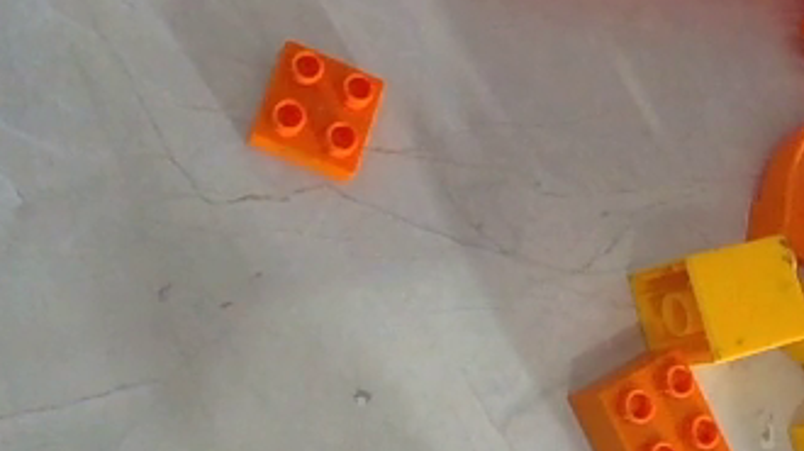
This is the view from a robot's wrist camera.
**Question:** If the orange four-stud brick at x=317, y=108 rolls and bumps the orange six-stud brick at x=666, y=447, does the orange six-stud brick at x=666, y=447 get pushed right or left as the camera sees it?
**Answer:** Right

**Question:** From the viewpoint of someone facing the lens, which side is the orange six-stud brick at x=666, y=447 on when compared to the orange four-stud brick at x=317, y=108, right or left?
**Answer:** Left

**Question:** Suppose the image is rotated 180 degrees. Which of the orange six-stud brick at x=666, y=447 or the orange four-stud brick at x=317, y=108 would end up nearer the bottom edge?
**Answer:** The orange four-stud brick

**Question:** If you pan a magnifier upward starting at the photo's bottom edge, which of the orange six-stud brick at x=666, y=447 or the orange four-stud brick at x=317, y=108 does it pass over first?
**Answer:** The orange six-stud brick

